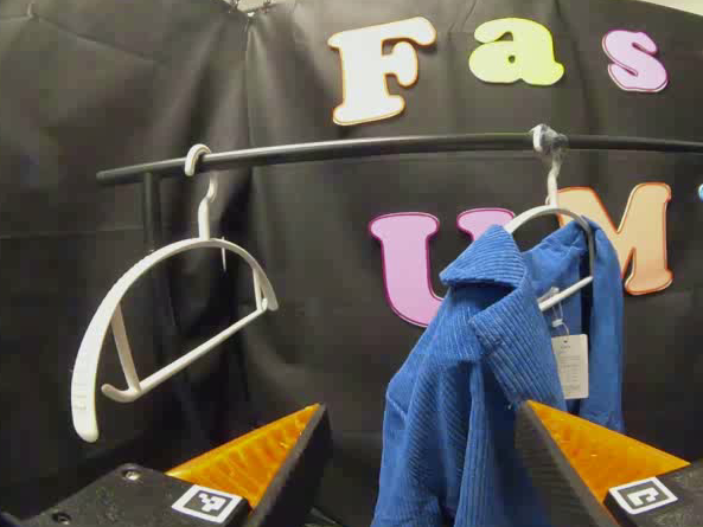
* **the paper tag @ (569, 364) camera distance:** 373mm
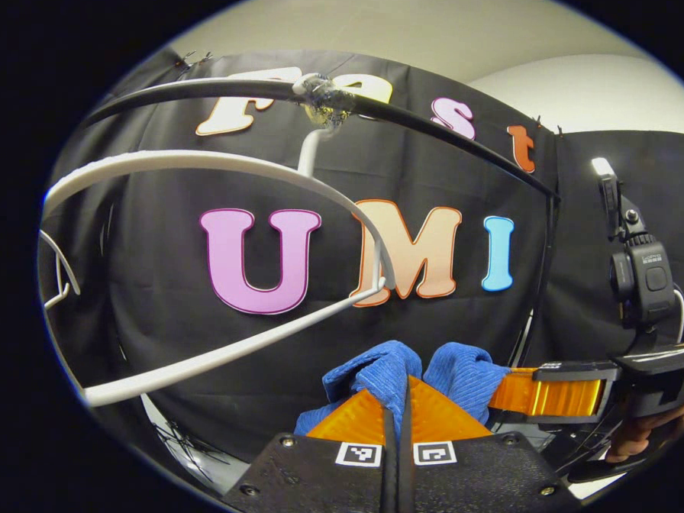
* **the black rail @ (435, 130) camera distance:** 181mm
